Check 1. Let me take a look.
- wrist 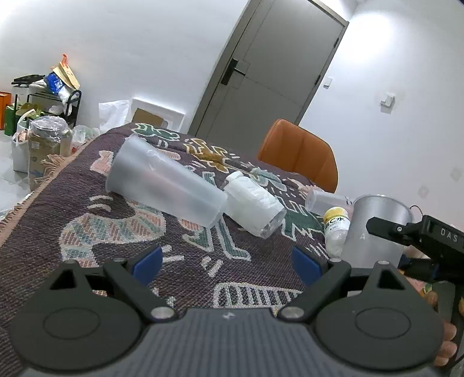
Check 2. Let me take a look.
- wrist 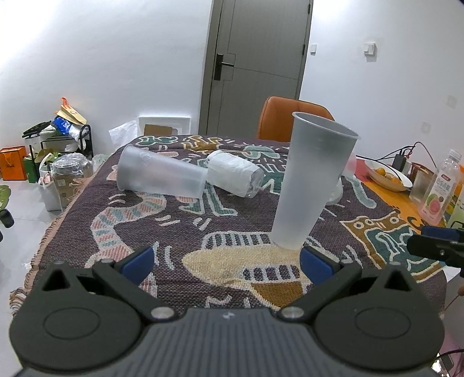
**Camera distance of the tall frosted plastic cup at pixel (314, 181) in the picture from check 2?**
24.9 cm

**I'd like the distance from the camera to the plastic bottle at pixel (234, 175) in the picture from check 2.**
39.7 cm

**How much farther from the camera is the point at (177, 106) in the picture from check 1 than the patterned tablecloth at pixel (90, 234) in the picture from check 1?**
147.4 cm

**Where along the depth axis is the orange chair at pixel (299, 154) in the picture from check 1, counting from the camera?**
102.8 cm

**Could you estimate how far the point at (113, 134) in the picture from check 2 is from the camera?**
157.3 cm

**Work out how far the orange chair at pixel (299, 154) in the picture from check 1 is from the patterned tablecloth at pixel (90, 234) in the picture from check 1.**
97.9 cm

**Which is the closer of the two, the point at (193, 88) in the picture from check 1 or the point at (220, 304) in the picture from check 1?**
The point at (220, 304) in the picture from check 1

